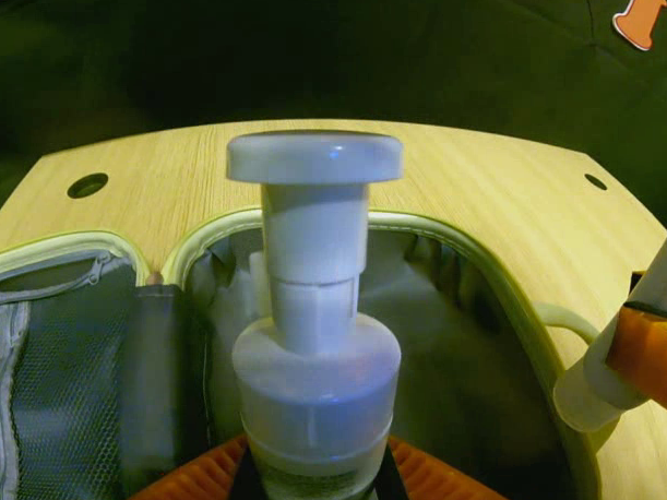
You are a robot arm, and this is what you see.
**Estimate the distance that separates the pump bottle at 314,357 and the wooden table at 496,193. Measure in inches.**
18 in

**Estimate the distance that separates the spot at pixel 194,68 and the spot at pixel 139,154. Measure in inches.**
6 in

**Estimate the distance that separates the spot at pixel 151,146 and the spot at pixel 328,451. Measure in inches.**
19 in

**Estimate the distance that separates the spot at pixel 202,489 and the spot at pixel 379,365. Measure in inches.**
3 in

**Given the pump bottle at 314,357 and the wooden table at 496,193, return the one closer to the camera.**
the pump bottle

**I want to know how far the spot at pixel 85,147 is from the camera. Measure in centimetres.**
42 cm

